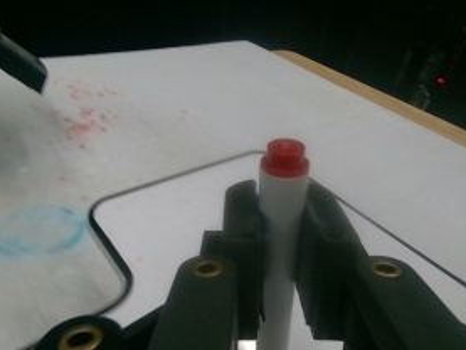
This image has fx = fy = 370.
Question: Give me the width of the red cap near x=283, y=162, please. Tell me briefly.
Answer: A grasp on the red cap near x=283, y=162 requires a jaw opening of about 1.0 centimeters.

